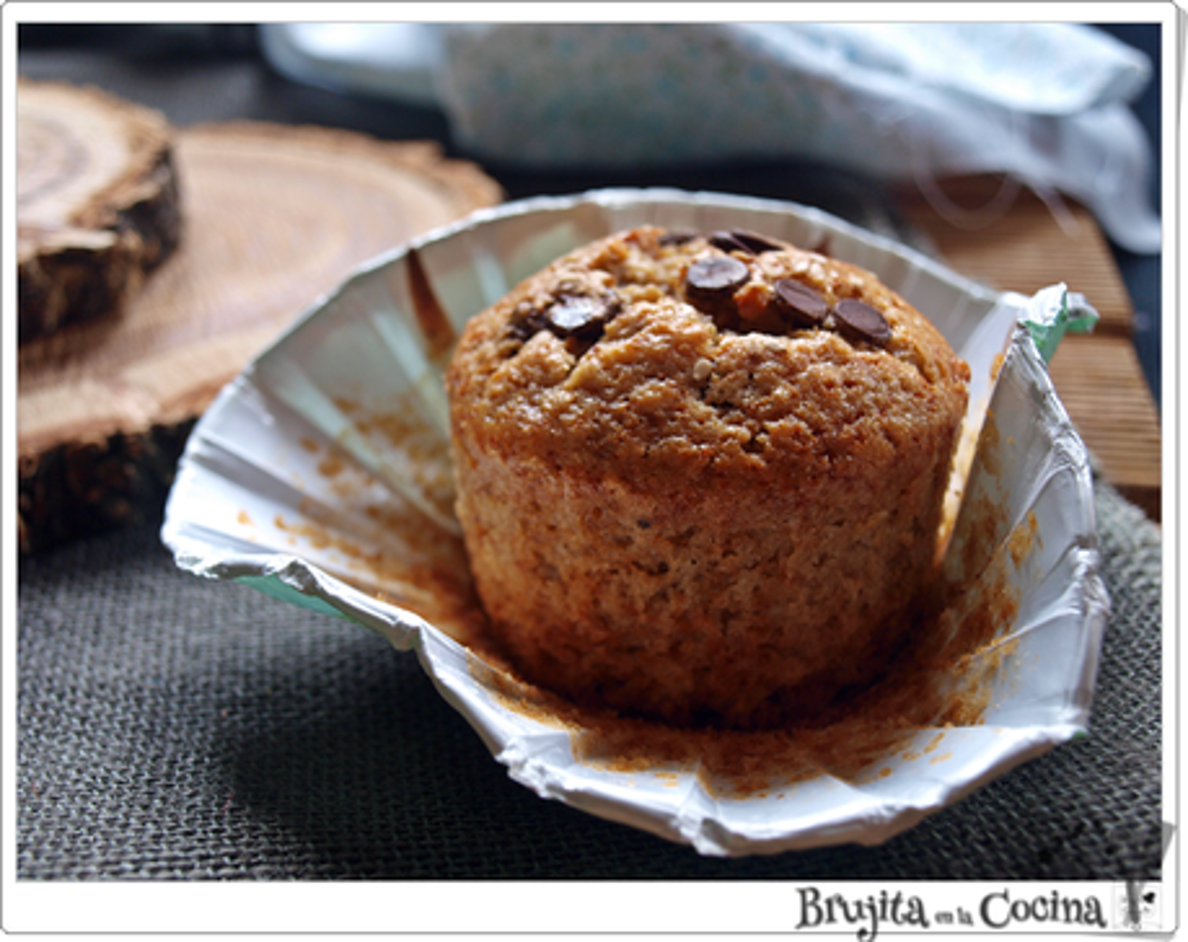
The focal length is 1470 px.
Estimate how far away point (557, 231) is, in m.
0.23
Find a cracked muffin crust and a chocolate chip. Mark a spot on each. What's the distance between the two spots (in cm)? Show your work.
Cracked muffin crust: at (700, 472), depth ≈ 17.4 cm
Chocolate chip: at (581, 314), depth ≈ 18.8 cm
Difference across the image ≈ 2.5 cm
Depth difference = 18.8 - 17.4 = 1.4 cm
Straight-line distance = √(difference across the image² + depth difference²) = √(2.5² + 1.4²) = 2.9 cm
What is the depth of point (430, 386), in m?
0.23
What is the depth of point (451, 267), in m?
0.23
